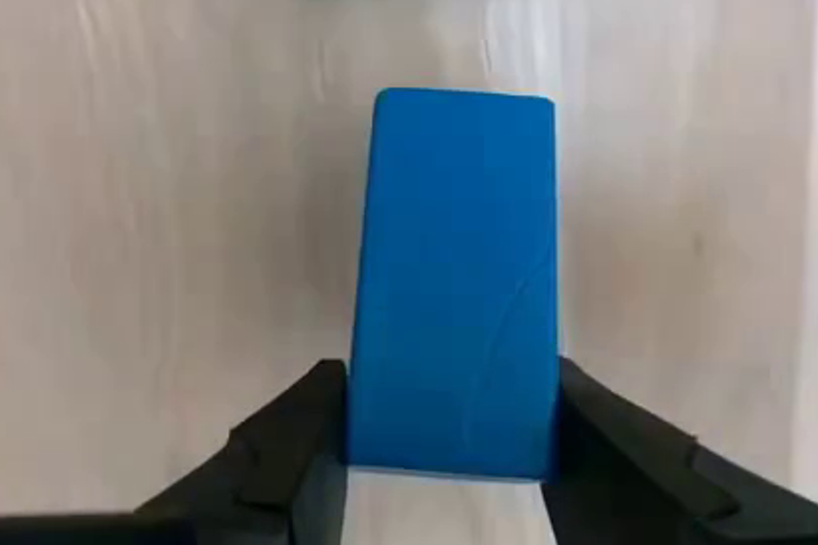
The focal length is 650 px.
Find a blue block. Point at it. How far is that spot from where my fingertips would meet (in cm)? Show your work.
Where the fingertips would meet: pixel (457, 383), depth: about 10.9 cm
Blue block: pixel (456, 366), depth: about 8.7 cm
Ahead = object depth - fingertip depth = 8.7 - 10.9 = -2.2 cm
Right of the fingertips: about -0.2 cm
Down from the fingertips: about -0.6 cm
Total distance = sqrt(ahead^2 + right^2 + down^2) = sqrt((-2.2)^2 + (-0.2)^2 + (-0.6)^2) = 2.3 cm
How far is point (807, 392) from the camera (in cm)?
13.8
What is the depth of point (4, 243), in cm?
13.6
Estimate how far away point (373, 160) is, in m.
0.098
